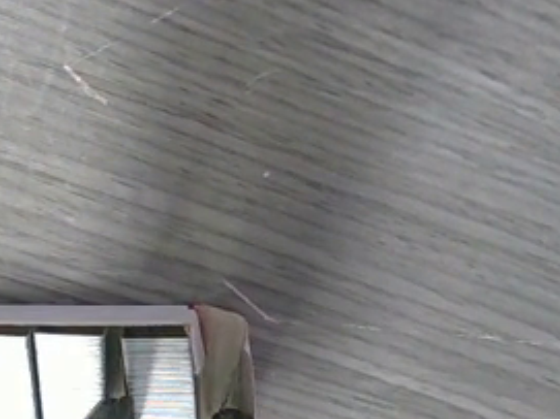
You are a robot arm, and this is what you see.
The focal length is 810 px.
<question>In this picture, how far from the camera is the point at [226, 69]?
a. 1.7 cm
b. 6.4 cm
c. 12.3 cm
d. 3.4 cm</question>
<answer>c</answer>
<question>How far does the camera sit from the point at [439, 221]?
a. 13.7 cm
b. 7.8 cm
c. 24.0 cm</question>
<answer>a</answer>
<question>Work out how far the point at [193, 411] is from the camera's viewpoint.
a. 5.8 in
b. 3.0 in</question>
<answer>a</answer>
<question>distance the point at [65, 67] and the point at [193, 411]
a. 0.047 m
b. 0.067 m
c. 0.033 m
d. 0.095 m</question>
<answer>b</answer>
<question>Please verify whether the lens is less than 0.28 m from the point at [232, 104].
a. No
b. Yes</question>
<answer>b</answer>
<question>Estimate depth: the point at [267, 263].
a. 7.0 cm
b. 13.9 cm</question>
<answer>b</answer>
